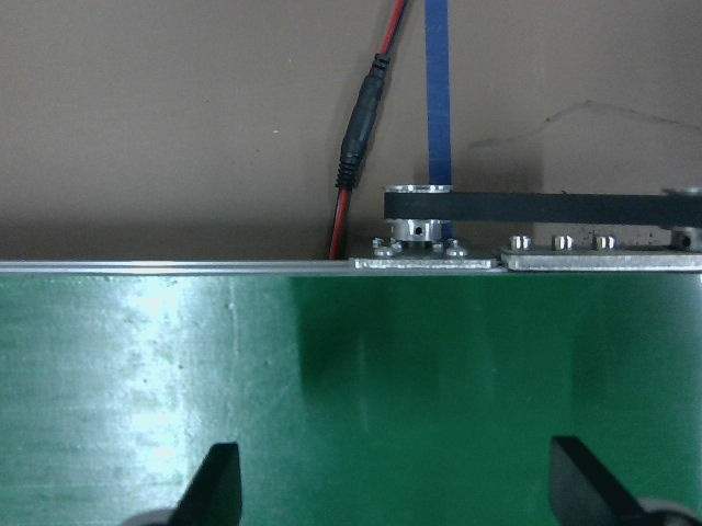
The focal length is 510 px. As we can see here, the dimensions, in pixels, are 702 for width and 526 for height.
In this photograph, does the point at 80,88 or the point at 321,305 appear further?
the point at 80,88

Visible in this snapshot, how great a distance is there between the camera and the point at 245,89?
0.227 m

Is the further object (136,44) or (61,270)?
(136,44)

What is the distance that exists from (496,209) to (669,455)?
0.350 ft

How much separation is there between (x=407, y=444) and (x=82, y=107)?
0.203m

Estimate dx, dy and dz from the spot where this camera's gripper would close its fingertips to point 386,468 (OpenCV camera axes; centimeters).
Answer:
(0.0, 1.5, 2.3)

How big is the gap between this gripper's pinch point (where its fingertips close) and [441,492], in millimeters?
39

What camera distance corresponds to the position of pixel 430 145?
0.748 feet

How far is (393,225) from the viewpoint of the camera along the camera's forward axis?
0.198 meters

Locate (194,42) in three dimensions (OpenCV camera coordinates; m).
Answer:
(-0.072, -0.097, 0.225)

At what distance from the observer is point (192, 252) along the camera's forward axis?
23.8 centimetres

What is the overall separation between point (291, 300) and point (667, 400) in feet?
0.442

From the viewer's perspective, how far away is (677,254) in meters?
0.160

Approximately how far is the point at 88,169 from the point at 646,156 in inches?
9.99

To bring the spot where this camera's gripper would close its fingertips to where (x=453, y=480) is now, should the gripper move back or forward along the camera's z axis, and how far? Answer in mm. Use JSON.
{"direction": "forward", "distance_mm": 23}

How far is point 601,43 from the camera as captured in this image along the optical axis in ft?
0.722

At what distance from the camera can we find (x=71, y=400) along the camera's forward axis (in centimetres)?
18.2

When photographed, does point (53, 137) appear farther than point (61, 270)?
Yes

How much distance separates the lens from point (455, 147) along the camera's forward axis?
22.8 centimetres

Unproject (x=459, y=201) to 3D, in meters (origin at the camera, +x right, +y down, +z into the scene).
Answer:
(0.036, -0.021, 0.180)

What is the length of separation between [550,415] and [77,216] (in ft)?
0.724

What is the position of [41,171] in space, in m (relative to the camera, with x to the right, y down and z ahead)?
(-0.147, -0.041, 0.234)

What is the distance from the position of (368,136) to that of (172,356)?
0.121 metres

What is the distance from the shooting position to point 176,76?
227 millimetres

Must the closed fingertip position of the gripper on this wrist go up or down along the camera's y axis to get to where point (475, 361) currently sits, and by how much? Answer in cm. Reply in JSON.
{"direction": "up", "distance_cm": 2.5}
